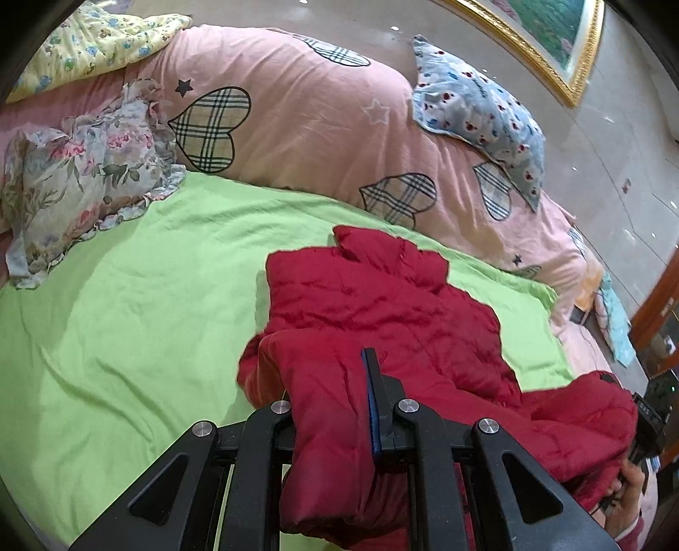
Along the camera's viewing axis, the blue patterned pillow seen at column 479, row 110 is 48.8 cm out.
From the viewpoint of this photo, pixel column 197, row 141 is 44.2 cm away.
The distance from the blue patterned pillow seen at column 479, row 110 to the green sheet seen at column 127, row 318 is 81.8 cm.
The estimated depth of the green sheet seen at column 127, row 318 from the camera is 25.3 cm.
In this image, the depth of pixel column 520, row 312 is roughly 65.6 cm.
